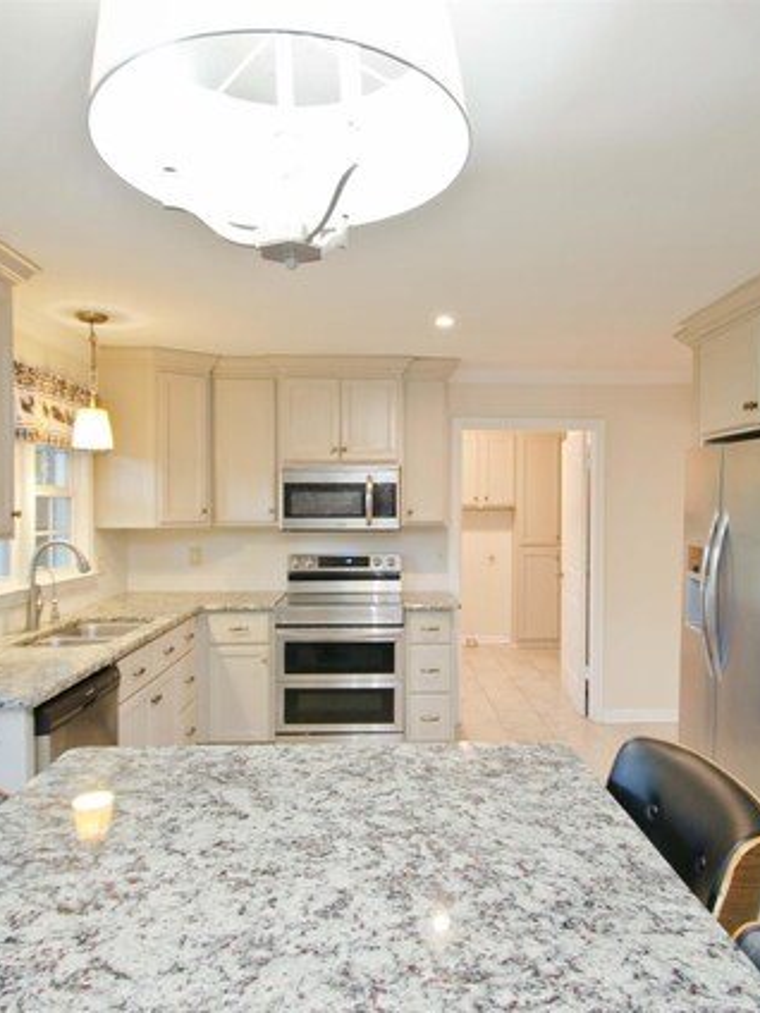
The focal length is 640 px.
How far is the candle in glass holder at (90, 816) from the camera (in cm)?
117.8
